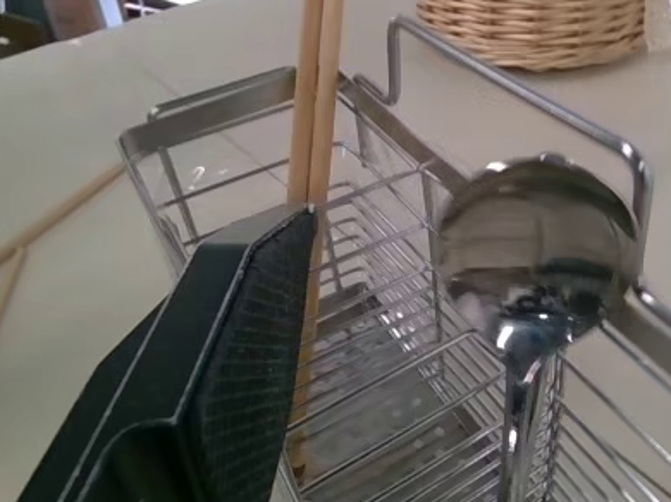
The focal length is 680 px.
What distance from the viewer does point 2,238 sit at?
0.44 m

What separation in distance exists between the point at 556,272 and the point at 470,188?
0.02m

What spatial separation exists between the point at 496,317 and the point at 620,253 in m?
0.03

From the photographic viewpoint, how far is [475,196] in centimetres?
13.4

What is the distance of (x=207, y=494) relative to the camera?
65 mm

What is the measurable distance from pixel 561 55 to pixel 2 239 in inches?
16.46

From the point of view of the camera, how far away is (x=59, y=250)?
16.77 inches

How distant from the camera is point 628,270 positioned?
0.14m

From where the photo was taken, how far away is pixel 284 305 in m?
0.09

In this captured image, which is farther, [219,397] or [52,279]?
[52,279]

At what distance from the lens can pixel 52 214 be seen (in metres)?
0.45

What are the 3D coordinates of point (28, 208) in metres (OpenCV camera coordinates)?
(-0.200, -0.029, 0.464)

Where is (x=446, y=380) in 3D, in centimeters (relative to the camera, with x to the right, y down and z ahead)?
(4.8, 5.5, 29.1)

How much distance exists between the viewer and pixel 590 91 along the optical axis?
49.0 centimetres

